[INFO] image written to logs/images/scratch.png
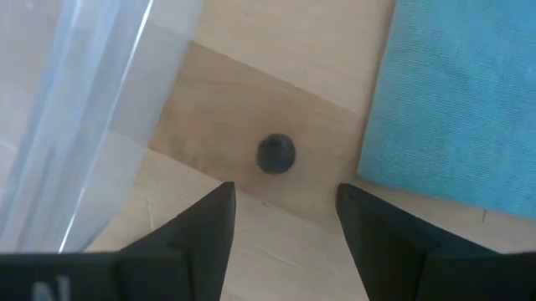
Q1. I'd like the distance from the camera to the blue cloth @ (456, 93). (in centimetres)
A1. 9.2

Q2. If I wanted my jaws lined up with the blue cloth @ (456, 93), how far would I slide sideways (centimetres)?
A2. right: 5.4

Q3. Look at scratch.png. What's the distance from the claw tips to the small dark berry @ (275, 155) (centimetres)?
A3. 1.9

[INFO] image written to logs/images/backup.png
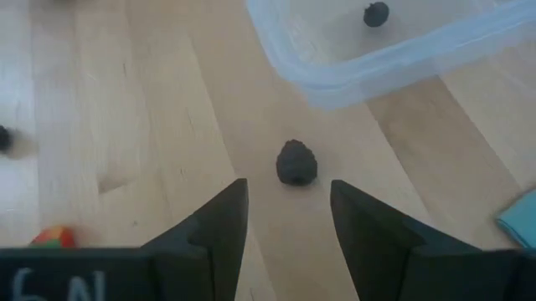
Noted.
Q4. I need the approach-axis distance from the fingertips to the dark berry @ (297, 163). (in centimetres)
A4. 4.3

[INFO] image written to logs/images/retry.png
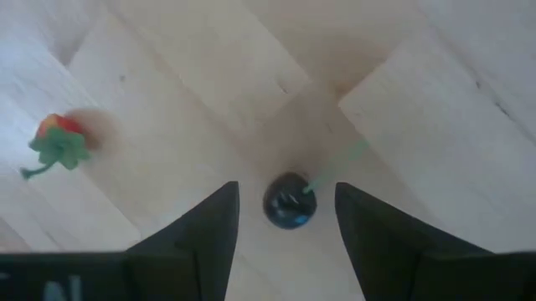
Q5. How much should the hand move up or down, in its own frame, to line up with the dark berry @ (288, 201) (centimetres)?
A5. down: 0.9

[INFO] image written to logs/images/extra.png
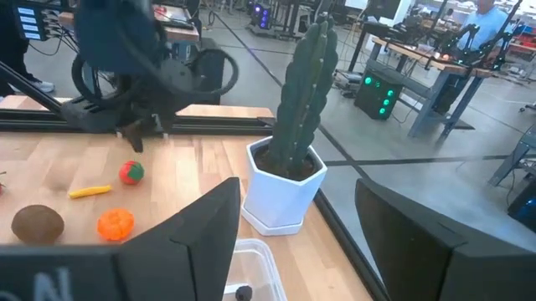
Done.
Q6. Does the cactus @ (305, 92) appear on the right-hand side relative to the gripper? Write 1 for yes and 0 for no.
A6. 1

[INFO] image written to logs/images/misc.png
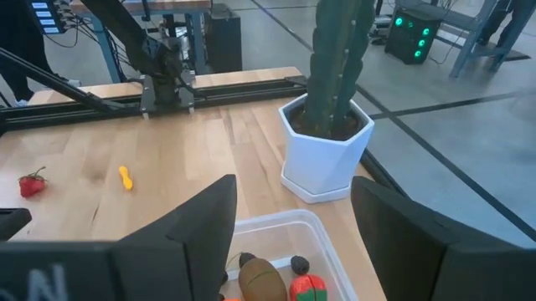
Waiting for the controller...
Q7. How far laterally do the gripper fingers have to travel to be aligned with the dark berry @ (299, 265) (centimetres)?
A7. right: 3.1

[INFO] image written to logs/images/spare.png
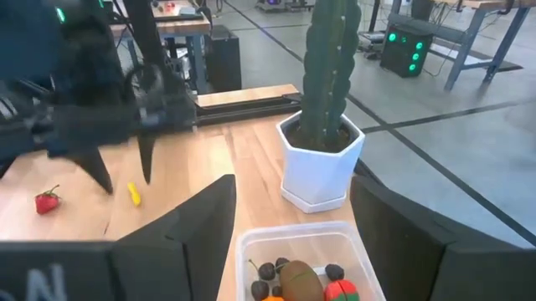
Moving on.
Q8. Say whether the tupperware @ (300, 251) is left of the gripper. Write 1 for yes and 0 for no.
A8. 0

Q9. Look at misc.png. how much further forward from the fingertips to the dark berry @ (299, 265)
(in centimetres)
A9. 18.1

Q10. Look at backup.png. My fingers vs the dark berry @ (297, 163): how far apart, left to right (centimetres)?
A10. right: 0.7

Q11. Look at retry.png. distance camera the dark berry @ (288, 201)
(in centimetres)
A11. 12.2

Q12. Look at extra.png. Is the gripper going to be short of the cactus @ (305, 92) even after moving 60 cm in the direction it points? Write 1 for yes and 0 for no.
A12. 0

